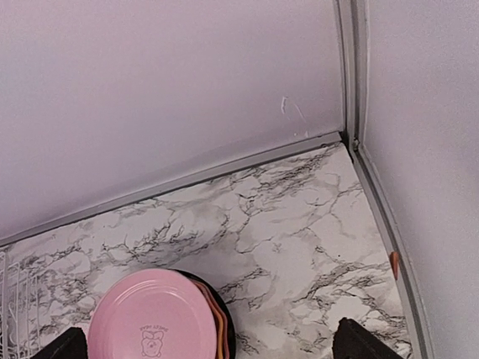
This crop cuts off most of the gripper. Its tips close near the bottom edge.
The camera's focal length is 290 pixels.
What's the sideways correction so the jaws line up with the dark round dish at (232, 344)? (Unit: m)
0.030 right
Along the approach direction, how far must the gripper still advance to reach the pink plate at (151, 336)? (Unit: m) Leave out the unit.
0.170
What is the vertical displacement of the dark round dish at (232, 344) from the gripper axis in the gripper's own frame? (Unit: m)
0.215 down
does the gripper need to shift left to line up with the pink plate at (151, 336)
Yes
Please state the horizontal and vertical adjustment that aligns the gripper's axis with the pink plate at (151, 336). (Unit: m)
0.073 left; 0.228 down
